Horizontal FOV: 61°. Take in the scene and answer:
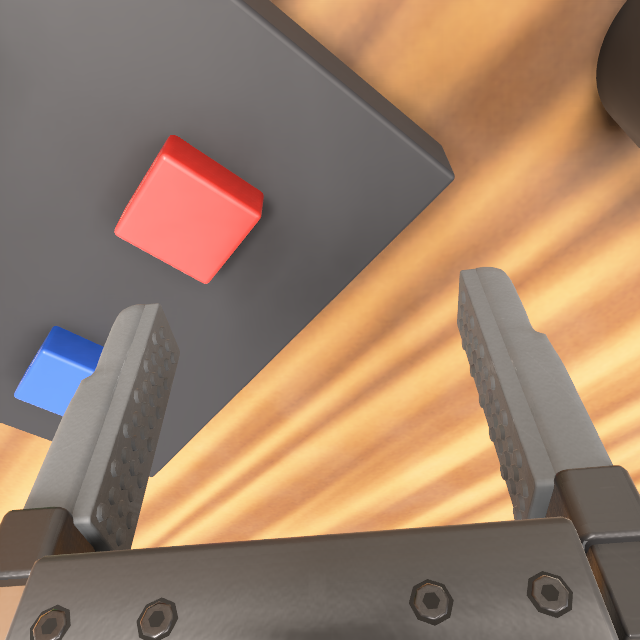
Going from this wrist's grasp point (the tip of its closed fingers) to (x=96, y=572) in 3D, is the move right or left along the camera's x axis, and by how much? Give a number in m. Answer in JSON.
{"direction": "left", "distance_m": 0.026}

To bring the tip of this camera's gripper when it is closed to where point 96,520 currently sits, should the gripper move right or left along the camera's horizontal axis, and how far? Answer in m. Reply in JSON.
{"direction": "left", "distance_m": 0.034}

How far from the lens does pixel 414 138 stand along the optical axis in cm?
18.9

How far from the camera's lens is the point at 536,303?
0.29 metres

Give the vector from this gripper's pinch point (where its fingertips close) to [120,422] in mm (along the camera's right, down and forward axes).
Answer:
(-35, 21, -30)

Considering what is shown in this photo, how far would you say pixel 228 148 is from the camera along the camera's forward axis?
18.6cm

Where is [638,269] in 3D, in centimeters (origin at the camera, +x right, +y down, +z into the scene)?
(16.1, -2.6, 27.4)

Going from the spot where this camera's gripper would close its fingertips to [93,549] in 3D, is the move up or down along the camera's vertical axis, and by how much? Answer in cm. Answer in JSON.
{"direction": "down", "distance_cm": 4.1}

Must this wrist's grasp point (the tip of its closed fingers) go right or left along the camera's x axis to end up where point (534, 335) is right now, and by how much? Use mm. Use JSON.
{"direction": "right", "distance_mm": 43}

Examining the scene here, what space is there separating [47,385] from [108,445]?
16.5 cm

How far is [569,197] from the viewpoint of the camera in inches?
9.72

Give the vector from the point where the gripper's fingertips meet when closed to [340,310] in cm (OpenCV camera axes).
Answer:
(1.3, -0.3, 15.9)

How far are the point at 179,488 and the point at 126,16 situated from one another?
0.33 m

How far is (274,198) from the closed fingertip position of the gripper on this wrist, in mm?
82

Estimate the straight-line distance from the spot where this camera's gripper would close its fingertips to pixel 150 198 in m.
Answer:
0.08

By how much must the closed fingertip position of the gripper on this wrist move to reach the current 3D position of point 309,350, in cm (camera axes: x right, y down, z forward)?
(-0.4, 1.9, 17.8)

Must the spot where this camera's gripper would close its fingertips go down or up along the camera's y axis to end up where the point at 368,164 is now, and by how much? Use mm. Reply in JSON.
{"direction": "up", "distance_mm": 53}

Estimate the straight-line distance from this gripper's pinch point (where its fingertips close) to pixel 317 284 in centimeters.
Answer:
9.5

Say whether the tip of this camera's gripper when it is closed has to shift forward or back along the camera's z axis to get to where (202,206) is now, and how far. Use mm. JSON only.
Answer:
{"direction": "forward", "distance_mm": 52}

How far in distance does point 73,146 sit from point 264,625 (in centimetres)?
17.3
